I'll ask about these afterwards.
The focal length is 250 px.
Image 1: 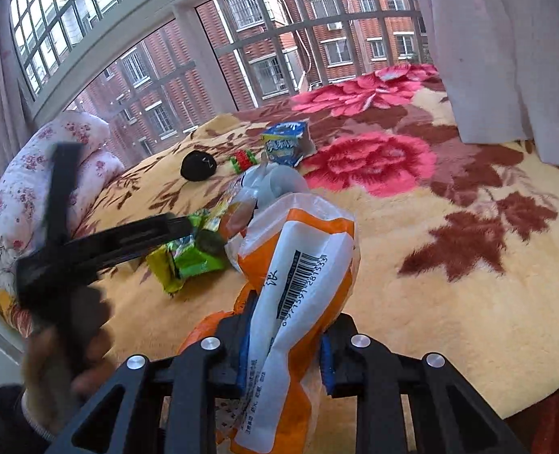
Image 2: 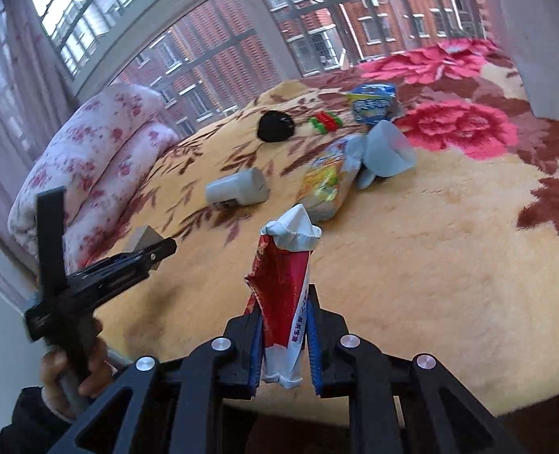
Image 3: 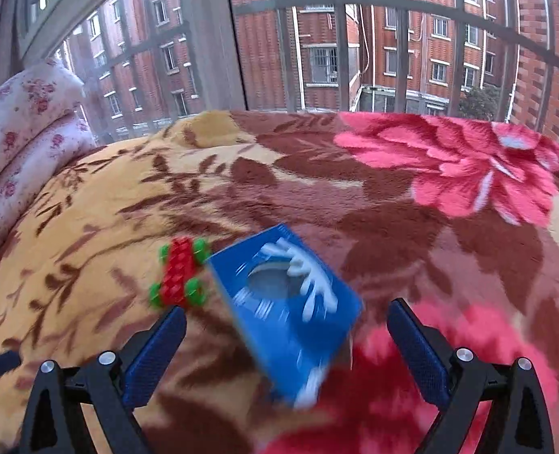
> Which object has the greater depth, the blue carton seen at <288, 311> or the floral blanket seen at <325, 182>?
The floral blanket.
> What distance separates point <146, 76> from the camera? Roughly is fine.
20 inches.
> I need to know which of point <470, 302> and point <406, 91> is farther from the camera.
Point <406, 91>.
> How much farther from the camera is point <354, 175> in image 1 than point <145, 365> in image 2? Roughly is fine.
10 inches.
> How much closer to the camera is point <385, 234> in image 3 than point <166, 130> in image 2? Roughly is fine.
22 inches.
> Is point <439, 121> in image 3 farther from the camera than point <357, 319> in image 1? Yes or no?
Yes.
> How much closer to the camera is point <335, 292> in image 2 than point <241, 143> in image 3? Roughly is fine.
6 inches.
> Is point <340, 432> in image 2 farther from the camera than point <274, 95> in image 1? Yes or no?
No.
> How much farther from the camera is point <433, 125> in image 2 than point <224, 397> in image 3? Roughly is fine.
7 inches.
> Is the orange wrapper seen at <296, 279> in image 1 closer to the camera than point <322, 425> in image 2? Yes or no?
Yes.
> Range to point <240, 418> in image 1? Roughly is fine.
3 inches.
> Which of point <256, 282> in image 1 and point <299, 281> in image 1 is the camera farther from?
Point <256, 282> in image 1.
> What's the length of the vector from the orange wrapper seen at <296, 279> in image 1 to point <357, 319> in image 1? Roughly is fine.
4 inches.
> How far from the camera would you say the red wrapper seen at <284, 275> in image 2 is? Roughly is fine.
4 inches.
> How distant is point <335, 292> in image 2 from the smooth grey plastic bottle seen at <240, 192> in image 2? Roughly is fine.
8 inches.
